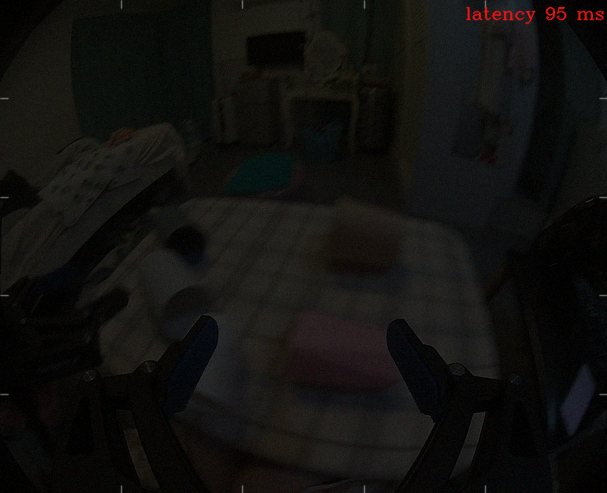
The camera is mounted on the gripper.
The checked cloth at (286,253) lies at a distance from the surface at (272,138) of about 255 cm.
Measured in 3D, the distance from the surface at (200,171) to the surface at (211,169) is 12 cm.
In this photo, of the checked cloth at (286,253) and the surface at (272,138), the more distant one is the surface at (272,138).
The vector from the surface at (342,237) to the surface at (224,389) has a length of 21 cm.
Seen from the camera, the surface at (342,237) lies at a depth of 27 cm.
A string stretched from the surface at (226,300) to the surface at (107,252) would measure 144 cm.
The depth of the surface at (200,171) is 205 cm.
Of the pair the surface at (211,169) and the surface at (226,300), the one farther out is the surface at (211,169).
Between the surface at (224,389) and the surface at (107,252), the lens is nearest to the surface at (224,389).
